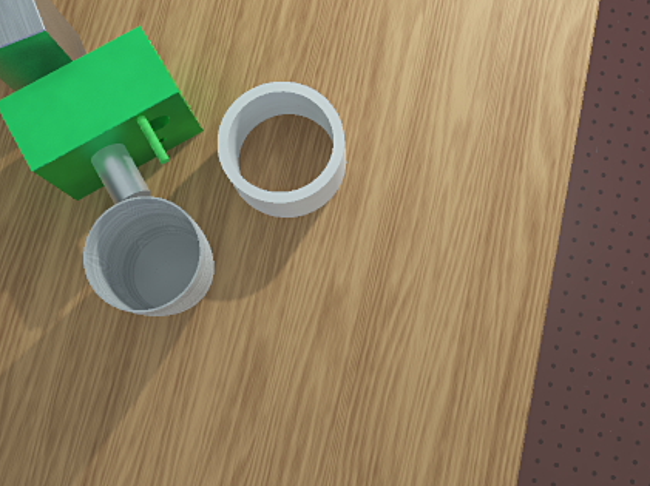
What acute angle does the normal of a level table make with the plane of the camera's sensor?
79°
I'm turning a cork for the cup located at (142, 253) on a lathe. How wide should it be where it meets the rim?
74 millimetres
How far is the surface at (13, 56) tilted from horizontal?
90°
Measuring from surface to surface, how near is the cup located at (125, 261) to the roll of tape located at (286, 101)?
39 millimetres
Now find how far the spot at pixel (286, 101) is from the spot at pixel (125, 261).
167 millimetres
